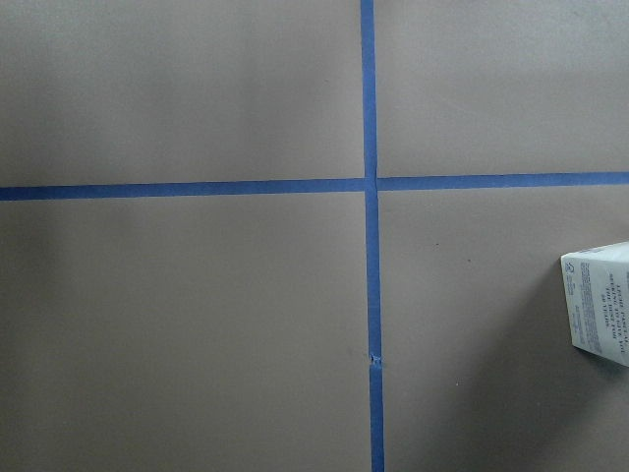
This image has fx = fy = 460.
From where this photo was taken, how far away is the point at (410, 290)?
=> ~13.7 in
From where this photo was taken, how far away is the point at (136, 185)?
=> ~13.5 in
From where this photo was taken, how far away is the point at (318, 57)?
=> ~13.5 in
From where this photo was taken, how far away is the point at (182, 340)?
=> ~13.6 in
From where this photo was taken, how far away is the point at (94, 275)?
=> ~13.5 in
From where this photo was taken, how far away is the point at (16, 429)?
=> ~13.6 in
